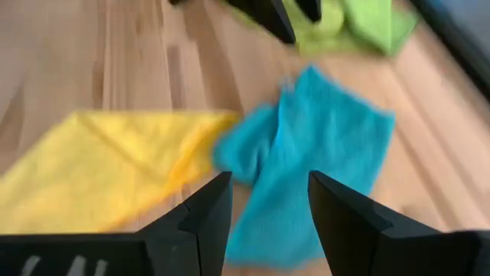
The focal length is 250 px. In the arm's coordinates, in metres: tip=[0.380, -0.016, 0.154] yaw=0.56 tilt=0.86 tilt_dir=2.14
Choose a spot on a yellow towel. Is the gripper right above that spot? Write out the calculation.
Yellow towel: pixel (112, 160)
Going straight down, the gripper lands at: (260, 232)
Gap right in the picture ≈ -0.167 m
Gap up in the picture ≈ 0.075 m
Picture right, in the arm's axes = (cos(yaw), sin(yaw)) = (cos(0.56), sin(0.56)) = (0.847, 0.531)
Picture up, in the arm's axes = (-sin(yaw), cos(yaw)) = (-0.531, 0.847)
Move = gap right × picture right + gap up × picture up = -0.167 × (0.847, 0.531) + 0.075 × (-0.531, 0.847) = (-0.181, -0.025) m
New position = tip + move = (0.380, -0.016) + (-0.181, -0.025) = (0.199, -0.041) m
Distance to move = √((-0.181)² + (-0.025)²) = 0.183 m
Lined up (within 0.02 m)? 0.183 ≥ 0.02, so no
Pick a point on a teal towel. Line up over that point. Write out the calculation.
Teal towel: pixel (322, 133)
Going straight down, the gripper lands at: (260, 232)
Gap right in the picture ≈ 0.075 m
Gap up in the picture ≈ 0.111 m
Picture right, in the arm's axes = (cos(yaw), sin(yaw)) = (cos(0.56), sin(0.56)) = (0.847, 0.531)
Picture up, in the arm's axes = (-sin(yaw), cos(yaw)) = (-0.531, 0.847)
Move = gap right × picture right + gap up × picture up = 0.075 × (0.847, 0.531) + 0.111 × (-0.531, 0.847) = (0.005, 0.134) m
New position = tip + move = (0.380, -0.016) + (0.005, 0.134) = (0.385, 0.118) m
Distance to move = √(0.005² + 0.134²) = 0.134 m
Lined up before moving (within 0.02 m)? 0.134 ≥ 0.02, so no
